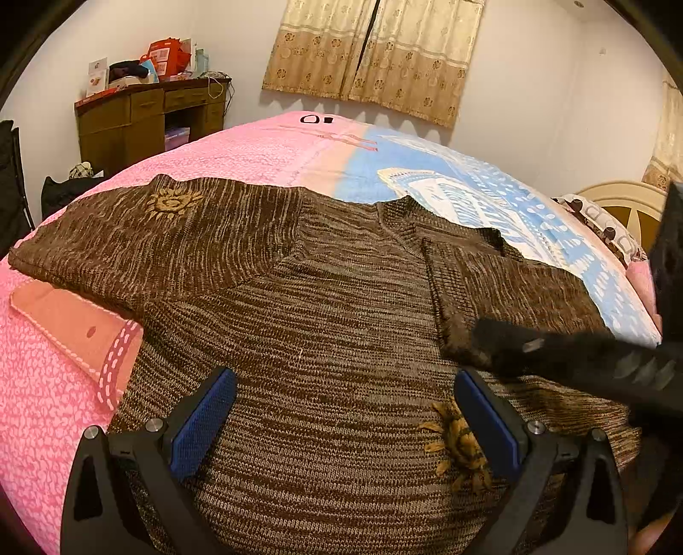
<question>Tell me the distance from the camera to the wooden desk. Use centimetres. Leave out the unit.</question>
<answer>85.8</answer>
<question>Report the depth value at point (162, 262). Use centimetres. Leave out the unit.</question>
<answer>13.0</answer>
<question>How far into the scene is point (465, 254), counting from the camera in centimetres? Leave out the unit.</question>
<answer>21.7</answer>
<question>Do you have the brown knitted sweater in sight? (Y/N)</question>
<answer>Y</answer>
